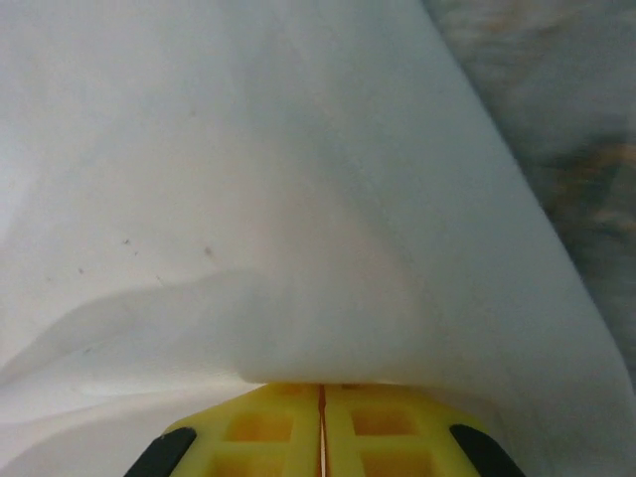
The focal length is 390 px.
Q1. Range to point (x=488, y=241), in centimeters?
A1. approximately 7.0 cm

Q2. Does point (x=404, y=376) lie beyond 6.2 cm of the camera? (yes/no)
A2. yes

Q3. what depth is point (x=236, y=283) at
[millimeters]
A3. approximately 89 mm

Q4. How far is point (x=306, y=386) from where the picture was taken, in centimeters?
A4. approximately 8.0 cm

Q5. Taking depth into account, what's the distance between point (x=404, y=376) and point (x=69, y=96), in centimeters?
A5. approximately 10.9 cm

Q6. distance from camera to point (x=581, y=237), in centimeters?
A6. approximately 6.4 cm

